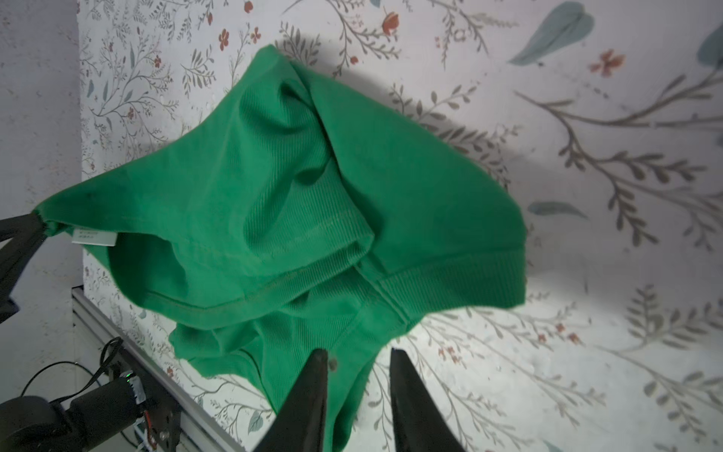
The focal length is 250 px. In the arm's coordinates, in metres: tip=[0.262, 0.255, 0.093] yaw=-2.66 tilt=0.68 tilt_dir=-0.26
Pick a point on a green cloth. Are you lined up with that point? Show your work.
Green cloth: pixel (307, 225)
Going straight down, the gripper lands at: (402, 317)
Error right in the image ≈ -0.048 m
Error up in the image ≈ 0.046 m
Image right, in the arm's axes = (cos(yaw), sin(yaw)) = (cos(-2.66), sin(-2.66)) = (-0.886, -0.463)
Image up, in the arm's axes = (-sin(yaw), cos(yaw)) = (0.463, -0.886)
Move = error right × image right + error up × image up = -0.048 × (-0.886, -0.463) + 0.046 × (0.463, -0.886) = (0.064, -0.019) m
Goal = tip + move = (0.262, 0.255) + (0.064, -0.019) = (0.326, 0.236) m
Length of the move = √(0.064² + (-0.019)²) = 0.067 m
Lined up (within 0.02 m)? 0.067 ≥ 0.02, so no
